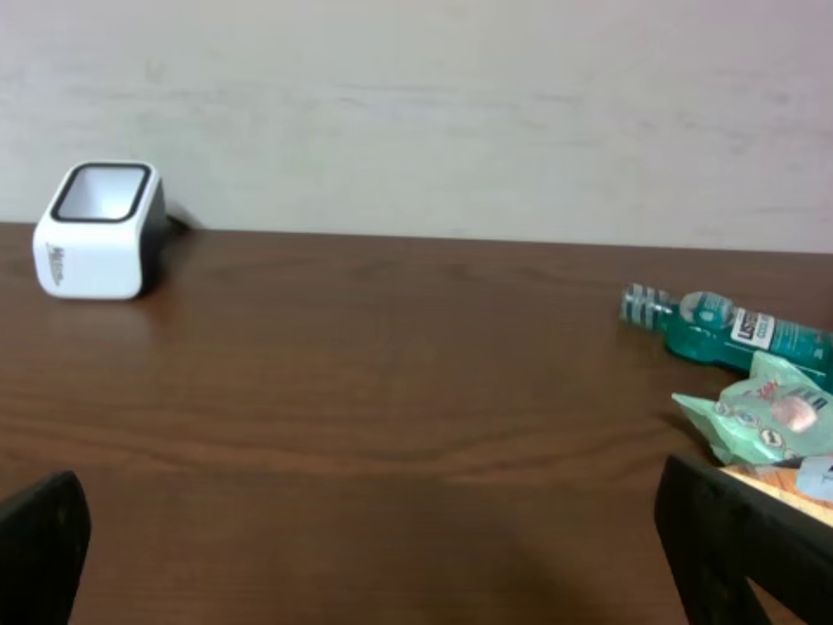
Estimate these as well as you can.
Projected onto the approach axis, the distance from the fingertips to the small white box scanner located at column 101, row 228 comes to 36.7 cm.
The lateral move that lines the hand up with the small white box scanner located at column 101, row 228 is 21.3 cm left.
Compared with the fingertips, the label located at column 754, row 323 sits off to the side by 29.0 cm right.
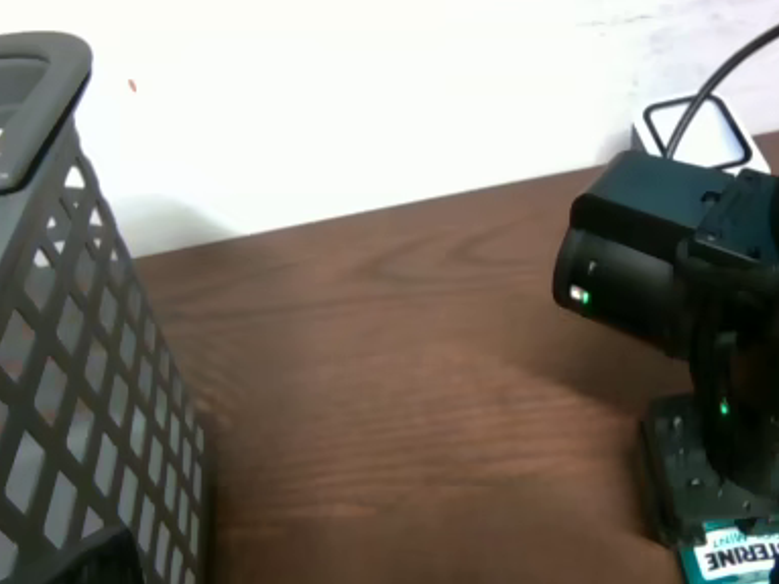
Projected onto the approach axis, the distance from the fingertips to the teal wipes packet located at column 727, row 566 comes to 16.9 cm.
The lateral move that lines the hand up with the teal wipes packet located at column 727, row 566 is 13.6 cm right.
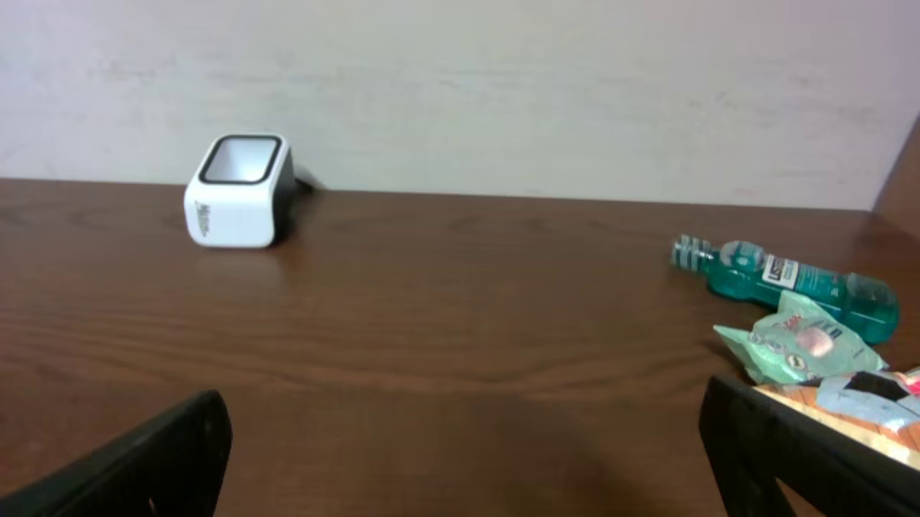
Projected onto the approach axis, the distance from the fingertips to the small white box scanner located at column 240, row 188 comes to 36.8 cm.
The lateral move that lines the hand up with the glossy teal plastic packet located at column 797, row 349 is 23.7 cm right.
